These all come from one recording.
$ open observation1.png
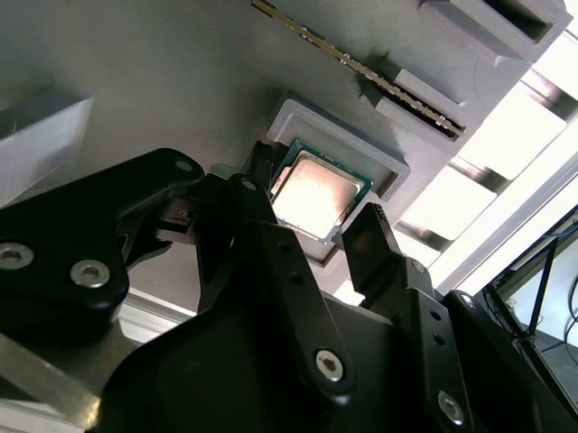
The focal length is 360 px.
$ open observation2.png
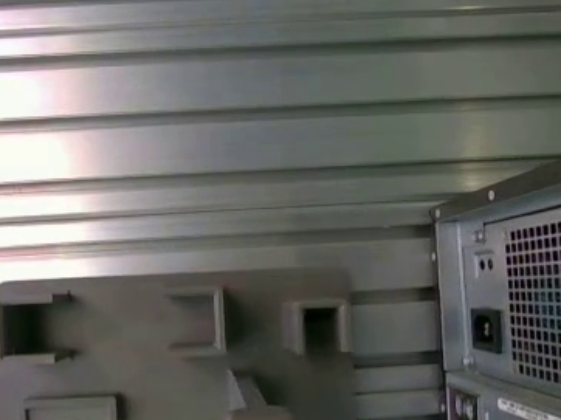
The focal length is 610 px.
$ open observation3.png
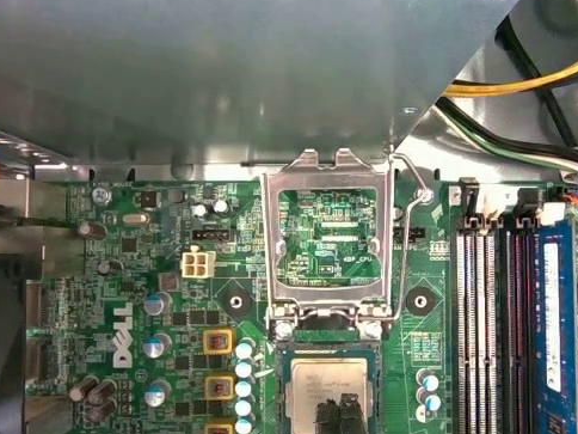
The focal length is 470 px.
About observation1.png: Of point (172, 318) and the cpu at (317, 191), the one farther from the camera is point (172, 318).
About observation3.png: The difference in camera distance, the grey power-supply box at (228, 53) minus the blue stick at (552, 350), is -7.2 cm.
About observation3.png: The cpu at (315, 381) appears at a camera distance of 18.2 cm.
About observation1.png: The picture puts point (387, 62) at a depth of 13.0 cm.
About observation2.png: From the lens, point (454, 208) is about 36.0 cm away.
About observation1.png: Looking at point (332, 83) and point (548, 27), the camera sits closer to point (548, 27).
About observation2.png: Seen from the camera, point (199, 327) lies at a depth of 36.7 cm.
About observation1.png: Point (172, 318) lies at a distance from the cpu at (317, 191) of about 13.4 cm.
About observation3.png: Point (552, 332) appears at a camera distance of 16.6 cm.
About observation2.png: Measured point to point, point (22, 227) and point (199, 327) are 12.7 cm apart.
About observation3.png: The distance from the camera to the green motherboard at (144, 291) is 19.5 cm.
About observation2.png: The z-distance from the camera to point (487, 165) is 40.9 cm.
